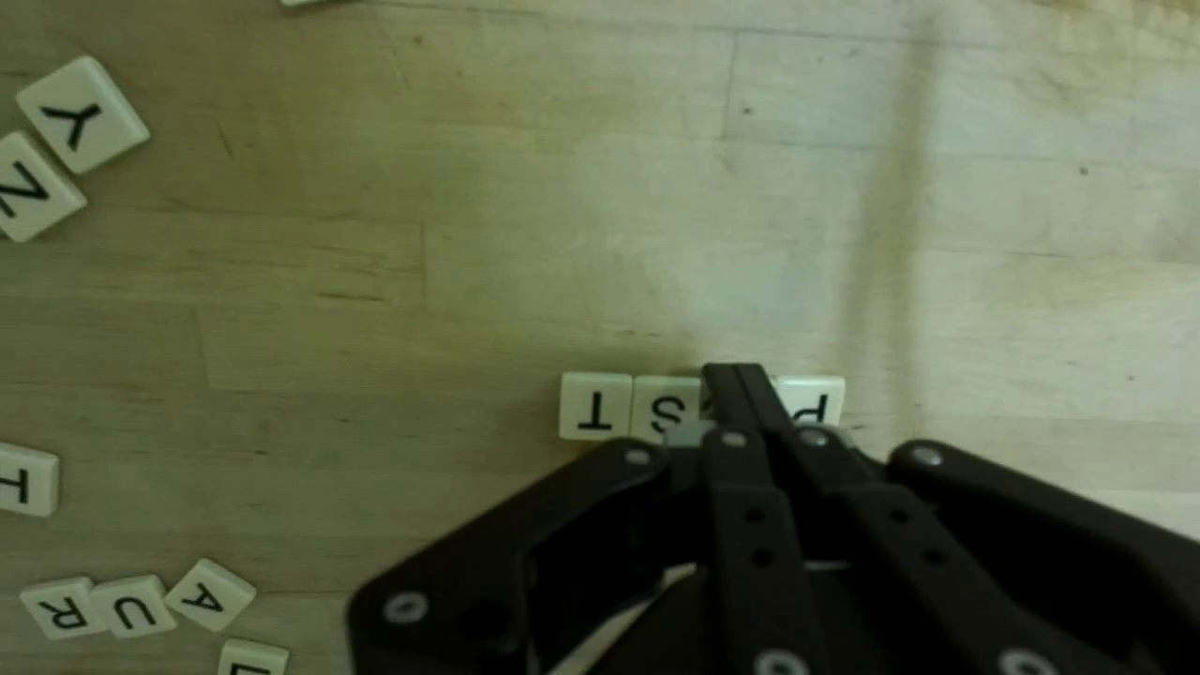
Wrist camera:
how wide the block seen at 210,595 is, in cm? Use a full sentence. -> The width across the block seen at 210,595 works out to 1.9 centimetres.
